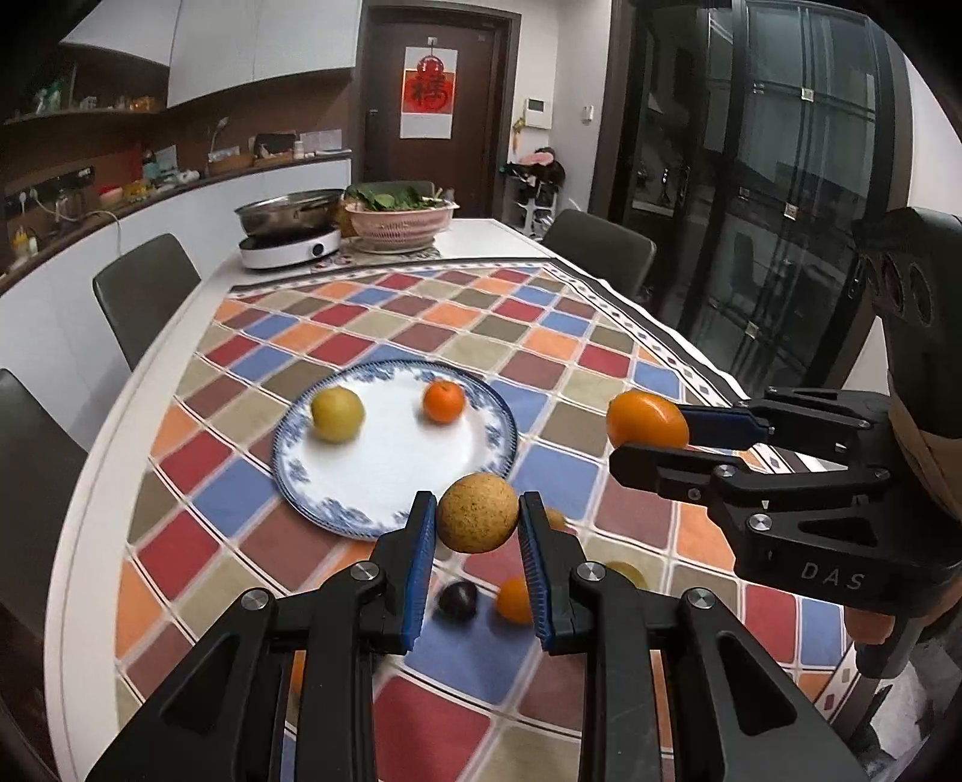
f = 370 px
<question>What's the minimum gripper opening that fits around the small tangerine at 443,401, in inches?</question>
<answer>1.5in</answer>
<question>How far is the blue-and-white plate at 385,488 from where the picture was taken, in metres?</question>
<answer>The depth is 0.280m.</answer>
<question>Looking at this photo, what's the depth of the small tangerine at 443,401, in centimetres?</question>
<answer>The camera is 32.8cm from the small tangerine at 443,401.</answer>
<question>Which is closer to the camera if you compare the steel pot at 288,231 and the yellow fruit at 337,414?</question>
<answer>The yellow fruit, I think.</answer>
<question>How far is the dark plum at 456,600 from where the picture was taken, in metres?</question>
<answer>Roughly 0.197m from the viewpoint.</answer>
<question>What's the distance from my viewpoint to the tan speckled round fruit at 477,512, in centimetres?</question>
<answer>About 10.4cm.</answer>
